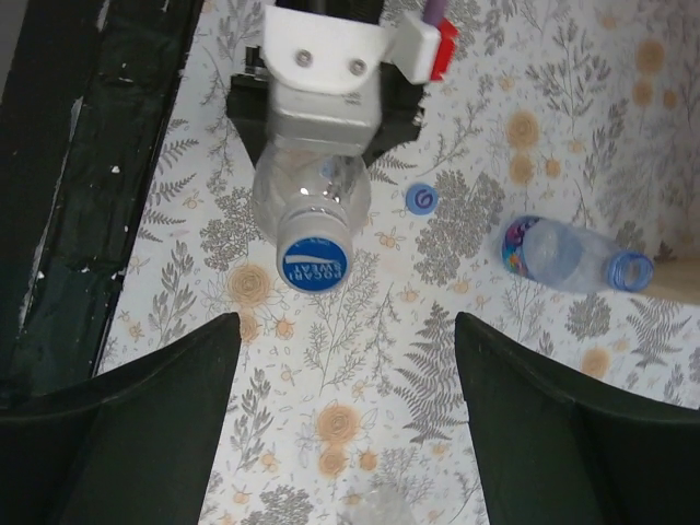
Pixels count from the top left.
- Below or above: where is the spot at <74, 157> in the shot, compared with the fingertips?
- The spot at <74, 157> appears above the fingertips in the shot.
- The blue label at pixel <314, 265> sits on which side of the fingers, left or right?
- The blue label at pixel <314, 265>? left.
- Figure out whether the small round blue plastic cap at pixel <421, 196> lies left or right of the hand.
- I'm going with right.
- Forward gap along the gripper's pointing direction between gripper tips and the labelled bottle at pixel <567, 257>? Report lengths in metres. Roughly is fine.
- Approximately 0.15m.
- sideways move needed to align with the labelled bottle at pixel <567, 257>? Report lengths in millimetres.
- 181mm right to line up with the labelled bottle at pixel <567, 257>.
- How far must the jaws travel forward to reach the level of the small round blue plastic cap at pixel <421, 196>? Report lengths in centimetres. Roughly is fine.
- Around 25cm to go.
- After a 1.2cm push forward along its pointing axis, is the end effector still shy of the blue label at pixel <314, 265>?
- Yes.
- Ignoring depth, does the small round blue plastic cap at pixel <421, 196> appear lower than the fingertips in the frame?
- No.
